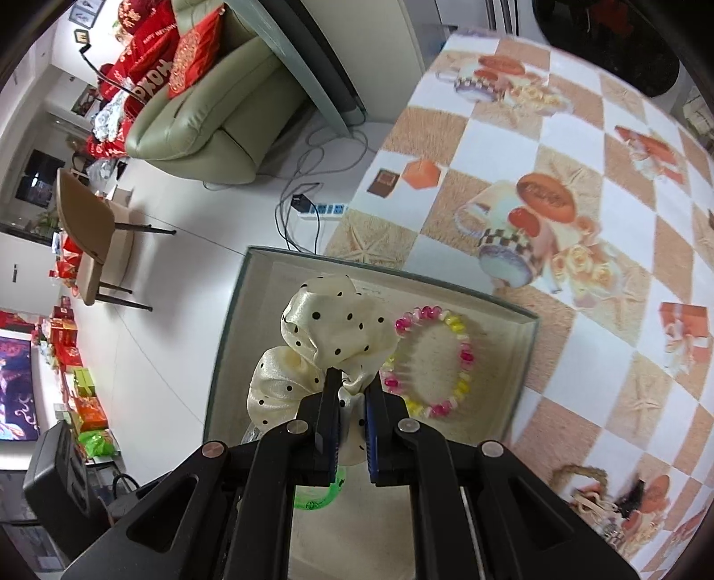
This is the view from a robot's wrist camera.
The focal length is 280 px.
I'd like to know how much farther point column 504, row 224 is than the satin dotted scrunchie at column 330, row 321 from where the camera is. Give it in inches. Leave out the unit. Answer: 2.7
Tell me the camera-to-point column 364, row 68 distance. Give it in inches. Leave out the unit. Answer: 24.4
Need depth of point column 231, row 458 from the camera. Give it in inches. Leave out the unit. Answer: 2.5
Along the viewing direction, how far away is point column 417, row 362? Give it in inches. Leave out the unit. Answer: 7.1
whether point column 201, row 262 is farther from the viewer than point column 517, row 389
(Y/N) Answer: Y.
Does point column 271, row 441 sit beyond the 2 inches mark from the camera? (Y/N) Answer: Y.
